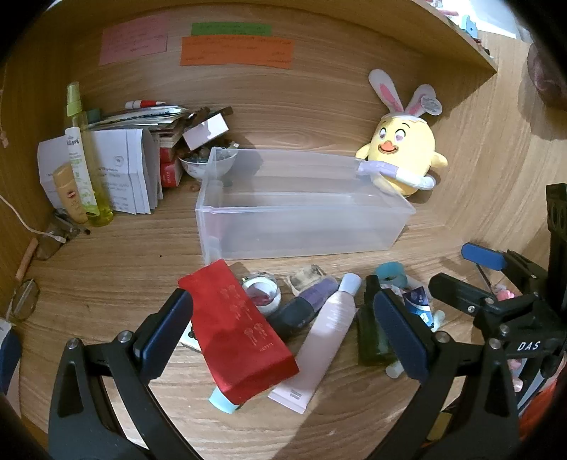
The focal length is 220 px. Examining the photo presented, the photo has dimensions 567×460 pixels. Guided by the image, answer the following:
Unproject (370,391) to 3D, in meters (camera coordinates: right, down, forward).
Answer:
(0.076, 0.143, 0.141)

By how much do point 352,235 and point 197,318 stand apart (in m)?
0.191

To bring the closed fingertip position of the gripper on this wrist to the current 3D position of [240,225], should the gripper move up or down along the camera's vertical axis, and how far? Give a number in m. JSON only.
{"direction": "up", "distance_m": 0.038}

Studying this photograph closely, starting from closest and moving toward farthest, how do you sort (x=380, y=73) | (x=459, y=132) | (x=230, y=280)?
(x=230, y=280) → (x=459, y=132) → (x=380, y=73)

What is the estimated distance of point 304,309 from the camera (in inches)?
7.15

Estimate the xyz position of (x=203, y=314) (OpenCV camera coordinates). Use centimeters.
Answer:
(-6.5, 7.0, 15.8)

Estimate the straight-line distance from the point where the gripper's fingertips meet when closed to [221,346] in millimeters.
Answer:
64

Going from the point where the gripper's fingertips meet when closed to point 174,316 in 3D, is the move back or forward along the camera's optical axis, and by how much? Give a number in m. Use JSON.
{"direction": "back", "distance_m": 0.048}

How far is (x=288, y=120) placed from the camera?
0.403 m

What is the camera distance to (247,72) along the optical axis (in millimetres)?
322

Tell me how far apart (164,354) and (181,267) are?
170 millimetres

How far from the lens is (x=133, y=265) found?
21.3cm

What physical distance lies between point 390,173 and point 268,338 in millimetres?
345

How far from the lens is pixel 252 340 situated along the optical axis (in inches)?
5.39

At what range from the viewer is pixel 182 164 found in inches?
13.18

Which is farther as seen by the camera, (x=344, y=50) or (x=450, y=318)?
(x=344, y=50)

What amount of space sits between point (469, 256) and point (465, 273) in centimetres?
14.5

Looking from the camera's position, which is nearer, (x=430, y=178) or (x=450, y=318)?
(x=450, y=318)

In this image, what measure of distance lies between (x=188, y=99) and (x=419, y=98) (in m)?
0.480

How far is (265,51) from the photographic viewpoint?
0.982 feet

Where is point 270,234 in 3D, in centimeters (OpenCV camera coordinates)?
(-1.3, 0.6, 22.4)

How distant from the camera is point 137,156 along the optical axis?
0.224 m

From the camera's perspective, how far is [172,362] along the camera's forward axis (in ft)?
0.470

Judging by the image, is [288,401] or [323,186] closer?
[288,401]

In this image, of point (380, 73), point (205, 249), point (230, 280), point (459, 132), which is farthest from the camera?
point (380, 73)

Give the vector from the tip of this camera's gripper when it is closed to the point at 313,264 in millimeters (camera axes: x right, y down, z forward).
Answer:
(36, 7, 126)

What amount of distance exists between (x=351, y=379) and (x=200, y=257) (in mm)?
206
